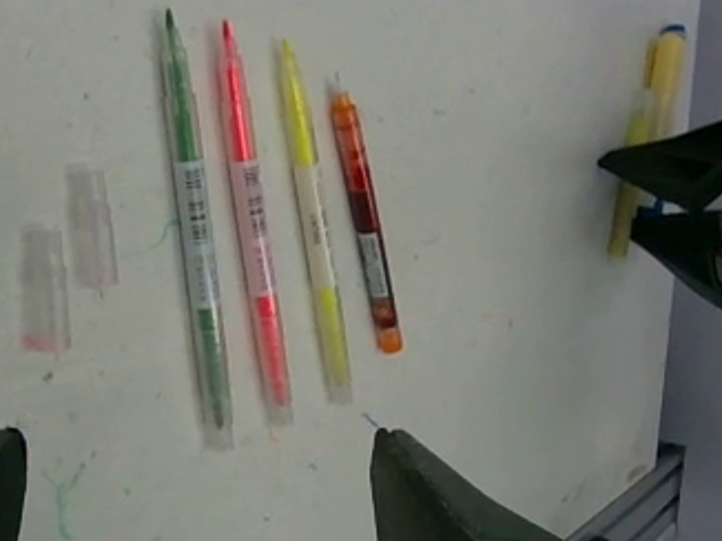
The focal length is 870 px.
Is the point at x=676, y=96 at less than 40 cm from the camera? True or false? false
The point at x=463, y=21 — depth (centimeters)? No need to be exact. Somewhere near 41 cm.
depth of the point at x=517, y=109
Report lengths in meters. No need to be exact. 0.47 m.
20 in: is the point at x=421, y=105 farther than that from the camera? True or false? false
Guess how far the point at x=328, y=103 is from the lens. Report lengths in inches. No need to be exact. Roughly 13 in.
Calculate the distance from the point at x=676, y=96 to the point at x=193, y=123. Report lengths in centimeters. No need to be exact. Estimated: 46 cm.
